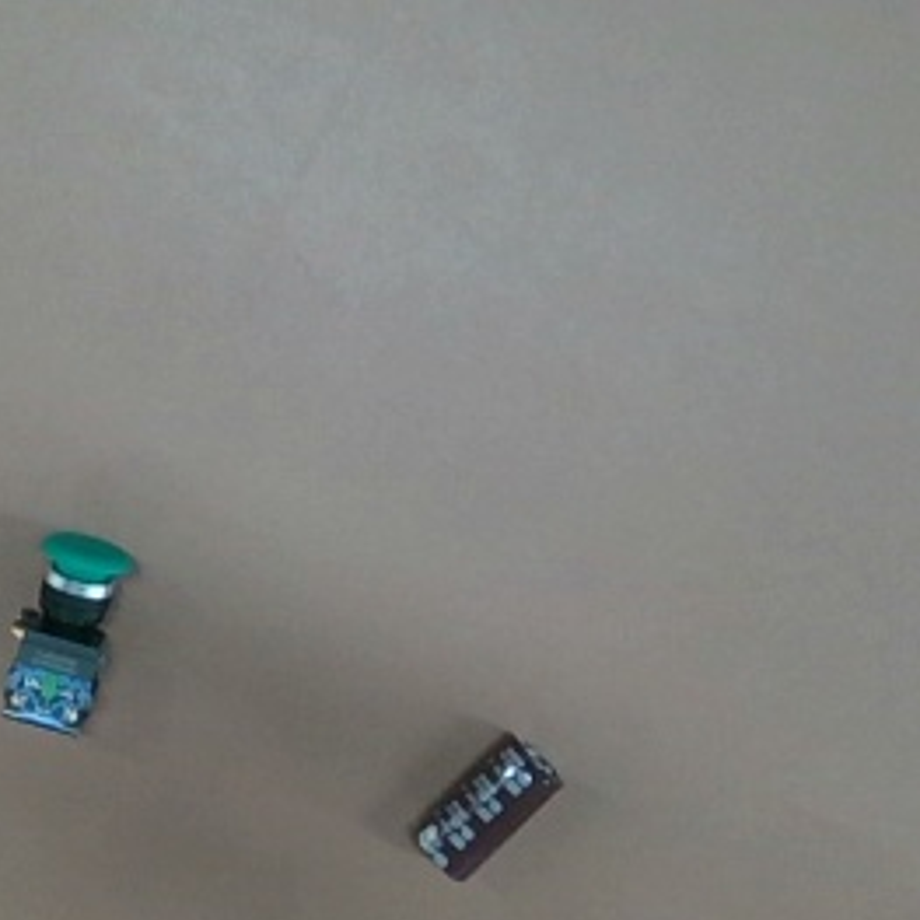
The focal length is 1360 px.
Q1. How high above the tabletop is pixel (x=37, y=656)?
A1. approximately 0.031 meters

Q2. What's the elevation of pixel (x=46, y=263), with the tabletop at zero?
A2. approximately 0.000 meters

